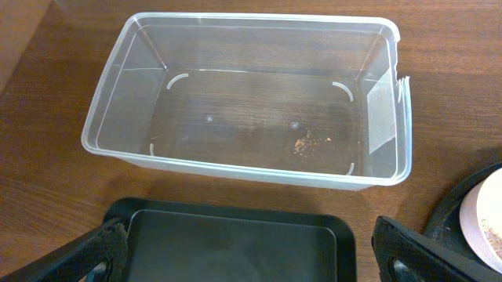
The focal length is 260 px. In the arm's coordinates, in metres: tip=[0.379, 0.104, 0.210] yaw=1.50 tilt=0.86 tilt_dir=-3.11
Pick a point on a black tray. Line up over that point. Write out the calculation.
Black tray: at (196, 242)
Where the gripper would land: (271, 243)
Error right in the image ≈ -0.087 m
Error up in the image ≈ 0.000 m
Image right, in the arm's axes = (cos(yaw), sin(yaw)) = (cos(1.50), sin(1.50)) = (0.071, 0.997)
Image up, in the arm's axes = (-sin(yaw), cos(yaw)) = (-0.997, 0.071)
Move = error right · image right + error up · image up = -0.087 · (0.071, 0.997) + 0.000 · (-0.997, 0.071) = (-0.006, -0.087) m
New position = tip + move = (0.379, 0.104) + (-0.006, -0.087) = (0.373, 0.017) m
Length of the move = √((-0.006)² + (-0.087)²) = 0.087 m
Lined up before the move (within 0.02 m)? 0.087 ≥ 0.02, so no
